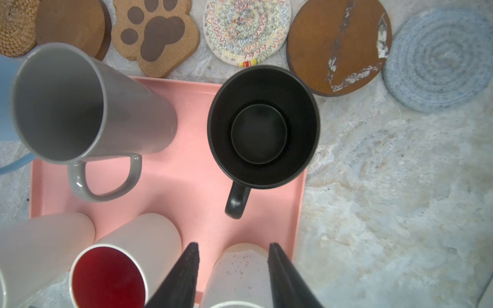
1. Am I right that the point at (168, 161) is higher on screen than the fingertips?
Yep.
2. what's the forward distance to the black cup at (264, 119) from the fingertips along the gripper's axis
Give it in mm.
145 millimeters.
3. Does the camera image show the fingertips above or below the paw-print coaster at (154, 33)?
Below.
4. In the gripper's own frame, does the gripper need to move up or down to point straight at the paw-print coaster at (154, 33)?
Up.
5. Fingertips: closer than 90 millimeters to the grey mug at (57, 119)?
Nope.
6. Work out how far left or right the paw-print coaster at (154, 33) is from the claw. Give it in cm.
Left: 9.8 centimeters.
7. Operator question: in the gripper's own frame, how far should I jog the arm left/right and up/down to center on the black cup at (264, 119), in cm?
Right: 4.1 centimeters; up: 2.8 centimeters.
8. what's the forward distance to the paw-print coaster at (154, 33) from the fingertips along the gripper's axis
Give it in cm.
20.6 centimeters.
